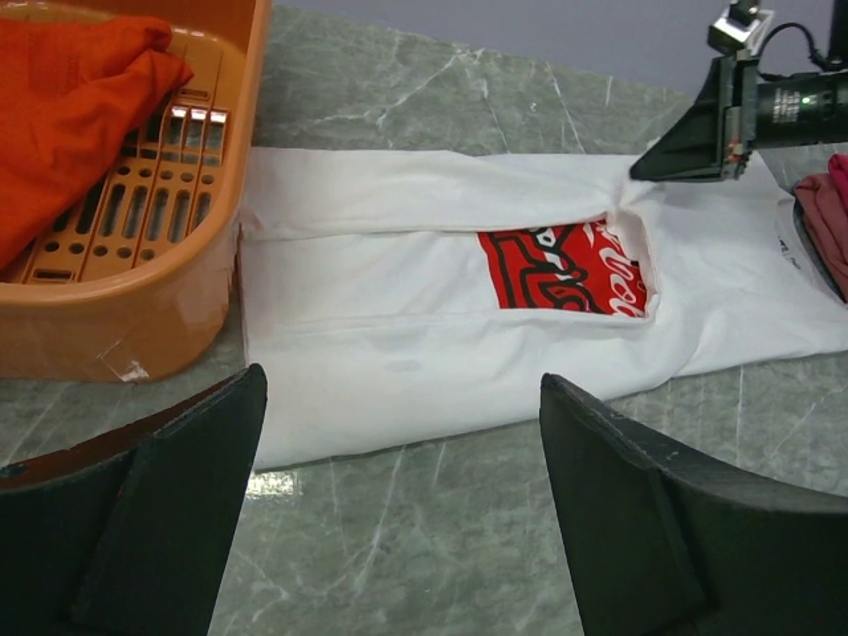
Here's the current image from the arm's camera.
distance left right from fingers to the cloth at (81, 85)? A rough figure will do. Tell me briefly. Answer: Maybe 25 cm to the left.
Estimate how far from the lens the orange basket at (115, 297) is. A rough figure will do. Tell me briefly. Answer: 22 cm, roughly.
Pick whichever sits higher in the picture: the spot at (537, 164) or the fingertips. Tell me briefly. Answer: In the picture, the spot at (537, 164) appears higher than the fingertips.
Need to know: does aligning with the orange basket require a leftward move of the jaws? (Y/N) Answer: Y.
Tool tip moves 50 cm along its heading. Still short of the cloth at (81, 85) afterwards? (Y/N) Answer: N.
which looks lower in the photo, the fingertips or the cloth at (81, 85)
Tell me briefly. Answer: In the photo, the fingertips appear lower than the cloth at (81, 85).
